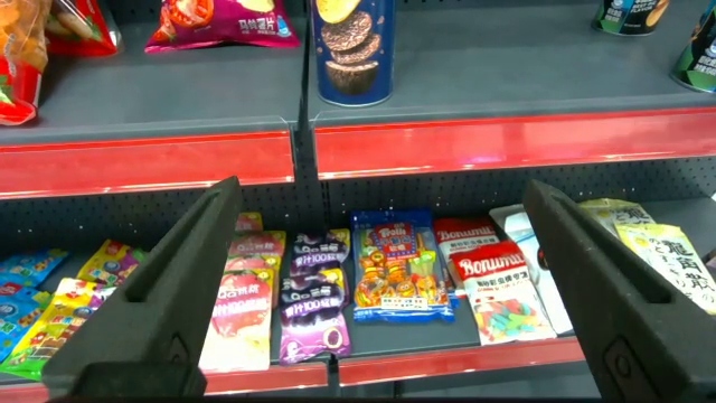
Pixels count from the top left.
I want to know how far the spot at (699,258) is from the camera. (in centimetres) Somewhere near 68.6 centimeters.
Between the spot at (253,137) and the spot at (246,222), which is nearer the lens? The spot at (253,137) sits closer.
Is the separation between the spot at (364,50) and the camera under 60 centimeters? Yes.
